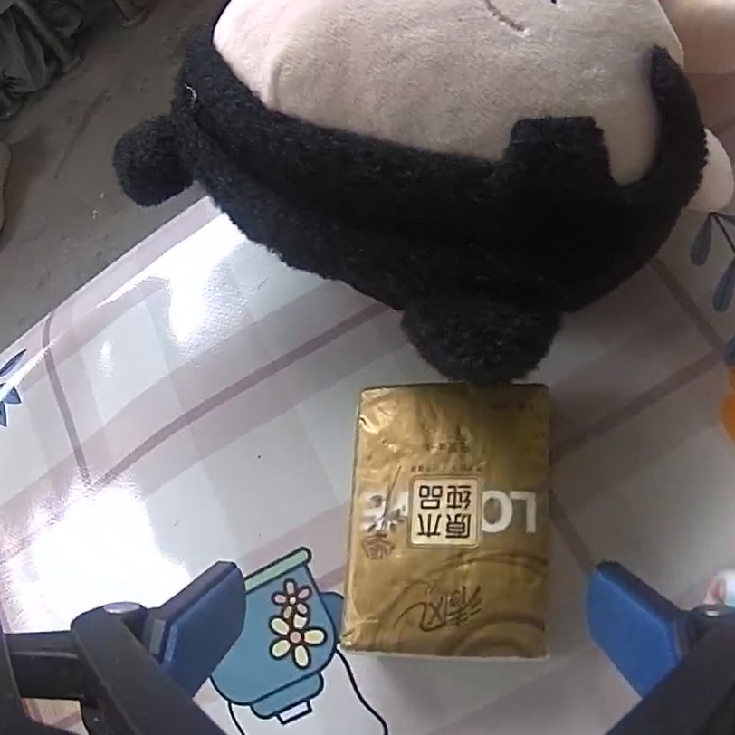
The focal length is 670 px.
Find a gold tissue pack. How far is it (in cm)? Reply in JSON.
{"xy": [453, 462], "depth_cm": 16.2}
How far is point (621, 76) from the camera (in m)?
0.132
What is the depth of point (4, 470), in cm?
24.3
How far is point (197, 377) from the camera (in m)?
0.228
